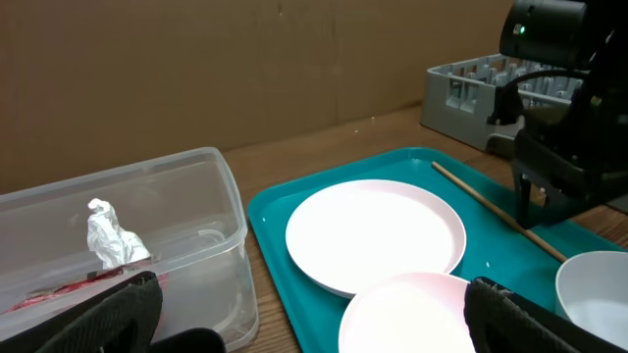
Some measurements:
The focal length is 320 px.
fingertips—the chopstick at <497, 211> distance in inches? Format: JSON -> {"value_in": 13.6}
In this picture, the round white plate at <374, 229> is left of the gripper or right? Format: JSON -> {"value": "right"}
